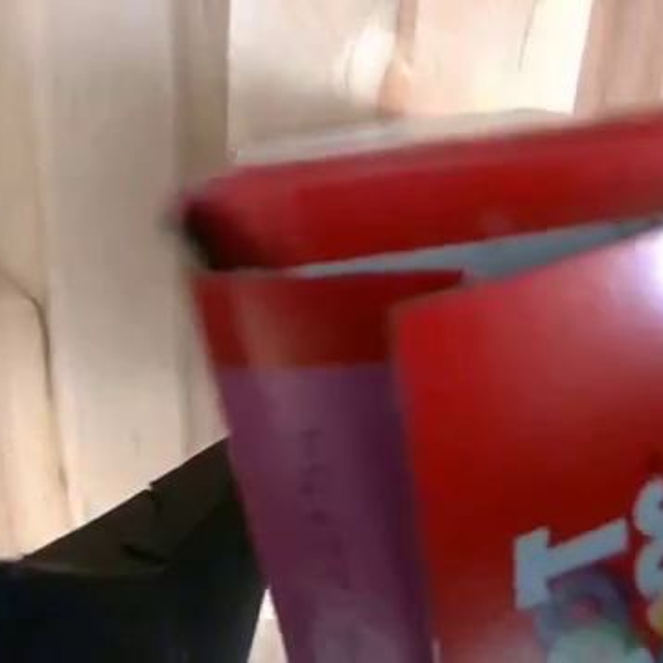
Looking at the wrist camera feed, what's the up/down separation between the red box located at 492,426 and the gripper's pointing line? Answer in a sentence. To line the gripper up with the red box located at 492,426 in its own frame, it must move 1.3 in up.
Please report the distance between the lens and the red box located at 492,426. Answer in a sentence. Measured from the camera, the red box located at 492,426 is 1.9 in away.
